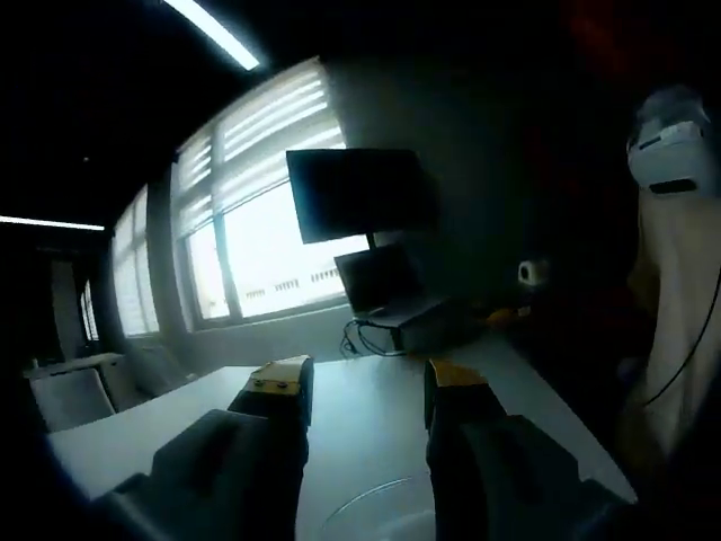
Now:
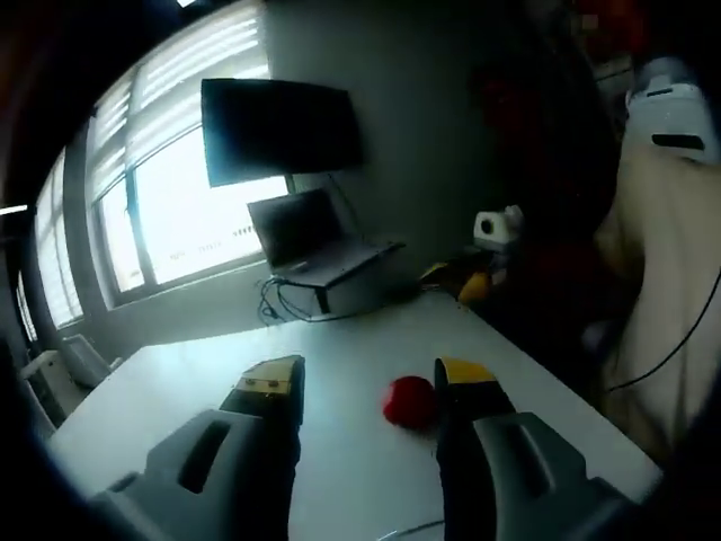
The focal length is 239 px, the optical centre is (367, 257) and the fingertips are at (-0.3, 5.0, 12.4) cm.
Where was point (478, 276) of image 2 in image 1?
[503, 310]
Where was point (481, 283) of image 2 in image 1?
[506, 315]
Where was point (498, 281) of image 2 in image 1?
[523, 314]
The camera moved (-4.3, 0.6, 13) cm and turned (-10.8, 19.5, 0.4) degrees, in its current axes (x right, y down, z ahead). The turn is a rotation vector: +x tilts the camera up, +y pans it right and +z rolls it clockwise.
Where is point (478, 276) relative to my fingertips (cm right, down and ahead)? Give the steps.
Same point in image 1: (503, 310)
Lens distortion: too large to triangulate
Estimated depth ~ 30.6 cm
Right of the camera ~ 15.3 cm
Down from the camera ~ 2.7 cm
From the fingertips = (right, down, depth) - fingertips = (15.3, 2.7, 30.6) - (-0.3, 5.0, 12.4) = (15.6, -2.3, 18.2) cm
Would the fingertips close on that exact spot? no
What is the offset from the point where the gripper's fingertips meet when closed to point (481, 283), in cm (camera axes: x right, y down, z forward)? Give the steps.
Same point in image 1: (506, 315)
Lens distortion: too large to triangulate
Estimated depth ~ 29.4 cm
Right of the camera ~ 15.3 cm
Down from the camera ~ 3.5 cm
From the fingertips = (right, down, depth) - fingertips = (15.3, 3.5, 29.4) - (-0.3, 5.0, 12.4) = (15.6, -1.5, 17.0) cm
Would the fingertips close on that exact spot? no
